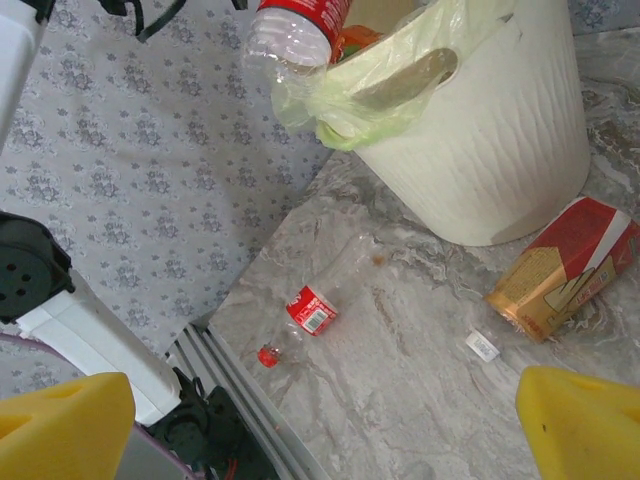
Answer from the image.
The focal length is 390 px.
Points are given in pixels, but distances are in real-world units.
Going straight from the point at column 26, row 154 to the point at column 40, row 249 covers 35.2 centimeters.
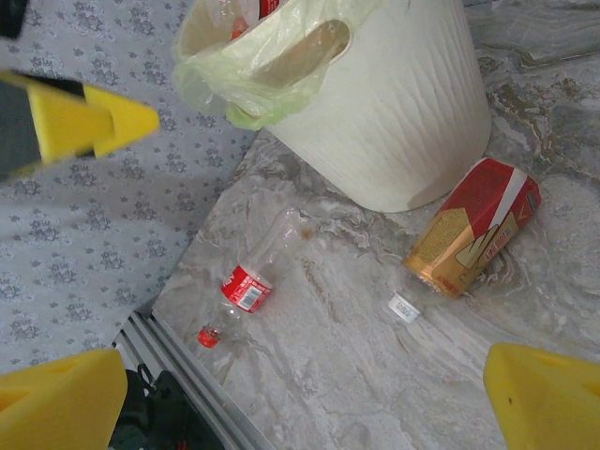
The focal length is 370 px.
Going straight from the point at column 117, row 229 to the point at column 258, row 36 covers 58.1 centimeters.
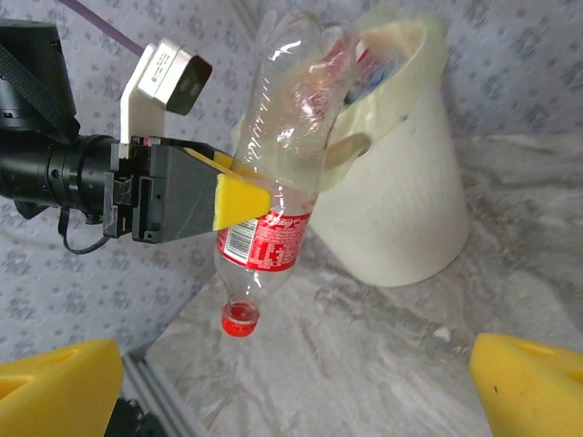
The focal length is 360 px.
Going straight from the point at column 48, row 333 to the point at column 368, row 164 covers 69.4 centimeters.
